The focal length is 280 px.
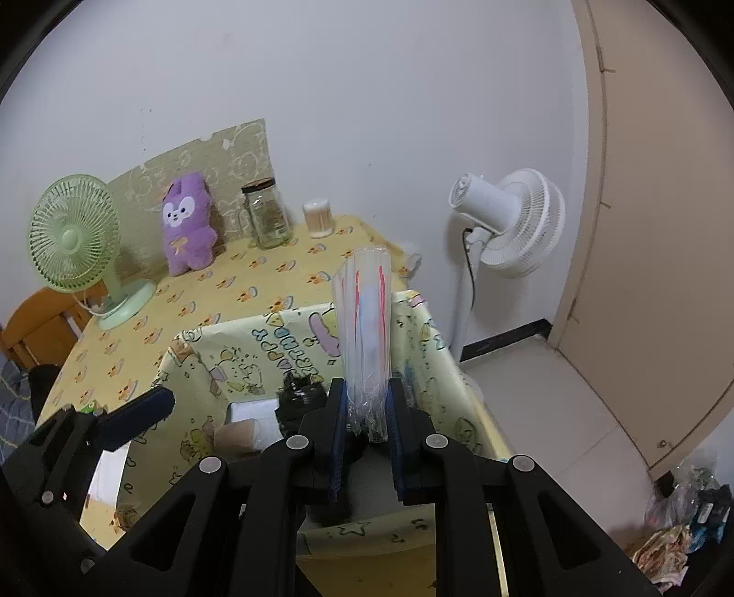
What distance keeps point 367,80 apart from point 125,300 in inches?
28.43

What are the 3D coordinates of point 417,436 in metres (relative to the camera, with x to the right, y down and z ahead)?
(0.017, 0.038, 0.083)

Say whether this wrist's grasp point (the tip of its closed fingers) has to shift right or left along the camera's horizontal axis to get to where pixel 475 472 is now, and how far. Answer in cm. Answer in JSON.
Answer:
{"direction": "right", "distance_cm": 2.8}

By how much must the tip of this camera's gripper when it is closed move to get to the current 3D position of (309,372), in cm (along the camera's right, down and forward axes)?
(-4.6, 0.8, 9.2)

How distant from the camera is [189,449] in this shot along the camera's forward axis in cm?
16.0

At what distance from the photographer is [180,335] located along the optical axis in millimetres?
189

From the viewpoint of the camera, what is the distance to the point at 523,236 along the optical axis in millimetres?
528

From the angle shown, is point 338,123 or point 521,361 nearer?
point 338,123

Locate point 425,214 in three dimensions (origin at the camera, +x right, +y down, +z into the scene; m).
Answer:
(0.165, -0.277, 0.724)

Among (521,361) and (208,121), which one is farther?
(521,361)

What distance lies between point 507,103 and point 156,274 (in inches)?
41.24

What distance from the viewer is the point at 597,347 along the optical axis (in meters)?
0.871

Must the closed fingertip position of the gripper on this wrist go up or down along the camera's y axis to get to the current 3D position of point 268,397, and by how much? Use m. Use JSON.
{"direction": "down", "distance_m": 0.035}

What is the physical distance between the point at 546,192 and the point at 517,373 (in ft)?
2.776

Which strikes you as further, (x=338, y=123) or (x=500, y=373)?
(x=500, y=373)

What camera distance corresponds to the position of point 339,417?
0.092 meters

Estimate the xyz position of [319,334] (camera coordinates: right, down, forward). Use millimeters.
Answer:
(-33, 13, 204)

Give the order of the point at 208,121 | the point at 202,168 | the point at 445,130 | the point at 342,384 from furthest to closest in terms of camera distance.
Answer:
1. the point at 445,130
2. the point at 202,168
3. the point at 208,121
4. the point at 342,384

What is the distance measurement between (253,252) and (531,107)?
2.903ft

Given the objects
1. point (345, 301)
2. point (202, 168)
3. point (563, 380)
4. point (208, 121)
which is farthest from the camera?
point (563, 380)

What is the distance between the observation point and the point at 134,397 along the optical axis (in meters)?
0.266

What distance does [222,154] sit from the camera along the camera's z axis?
0.506 meters

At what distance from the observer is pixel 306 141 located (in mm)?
545

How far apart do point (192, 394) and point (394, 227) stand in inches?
25.70

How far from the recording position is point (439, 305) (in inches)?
36.55

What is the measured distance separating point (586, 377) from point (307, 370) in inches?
50.80

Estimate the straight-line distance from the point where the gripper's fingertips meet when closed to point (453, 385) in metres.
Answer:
0.044
